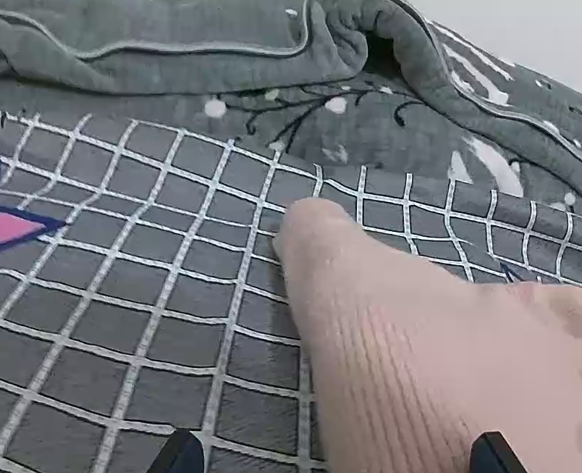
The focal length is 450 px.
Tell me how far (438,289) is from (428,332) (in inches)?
2.13

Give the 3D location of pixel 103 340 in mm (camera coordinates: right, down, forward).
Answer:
(-94, 48, 205)

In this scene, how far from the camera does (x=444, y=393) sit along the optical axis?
13.7 cm

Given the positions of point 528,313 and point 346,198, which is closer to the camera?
point 528,313

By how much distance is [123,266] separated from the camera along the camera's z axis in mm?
257

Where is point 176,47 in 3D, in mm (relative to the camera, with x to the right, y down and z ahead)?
(-109, -182, 387)

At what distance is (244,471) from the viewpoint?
0.16m

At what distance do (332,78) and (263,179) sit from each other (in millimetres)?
126

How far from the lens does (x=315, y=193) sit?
37.9 centimetres

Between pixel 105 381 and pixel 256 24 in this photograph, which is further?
pixel 256 24

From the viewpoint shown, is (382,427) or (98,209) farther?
(98,209)

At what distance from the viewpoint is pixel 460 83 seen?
428mm

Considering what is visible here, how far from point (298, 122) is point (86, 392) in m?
0.30

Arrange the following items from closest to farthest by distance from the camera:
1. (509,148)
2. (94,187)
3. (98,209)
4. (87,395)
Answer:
(87,395) → (98,209) → (94,187) → (509,148)

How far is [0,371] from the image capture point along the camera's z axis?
0.17m

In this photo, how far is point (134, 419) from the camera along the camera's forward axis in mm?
169

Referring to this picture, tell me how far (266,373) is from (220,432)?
0.04 m

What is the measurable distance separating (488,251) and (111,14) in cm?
45.1

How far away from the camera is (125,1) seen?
0.43 meters

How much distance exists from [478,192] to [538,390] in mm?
275

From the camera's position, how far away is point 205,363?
8.13 inches

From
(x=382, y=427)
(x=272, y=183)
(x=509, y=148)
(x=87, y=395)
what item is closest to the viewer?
(x=382, y=427)

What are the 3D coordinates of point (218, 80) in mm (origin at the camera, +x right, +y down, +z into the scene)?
(-69, -147, 394)
